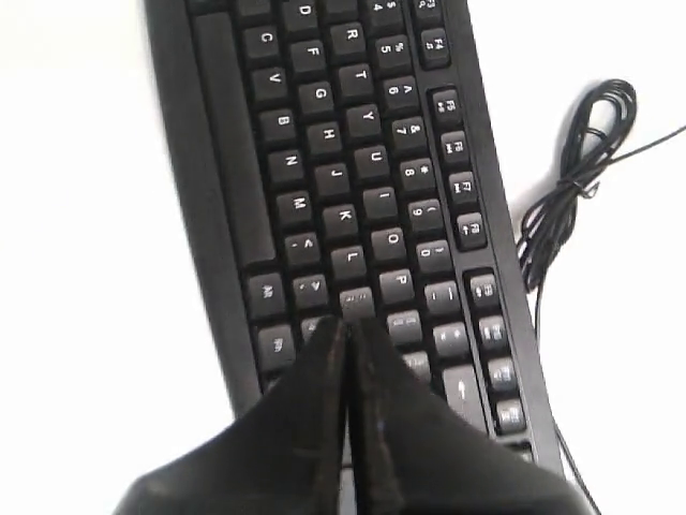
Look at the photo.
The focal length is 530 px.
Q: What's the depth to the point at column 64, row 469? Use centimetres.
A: 23.9
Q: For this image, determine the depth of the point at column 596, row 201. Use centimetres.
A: 26.5
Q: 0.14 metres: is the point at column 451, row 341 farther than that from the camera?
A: yes
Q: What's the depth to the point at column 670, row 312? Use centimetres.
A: 26.5
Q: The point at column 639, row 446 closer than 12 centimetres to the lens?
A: no
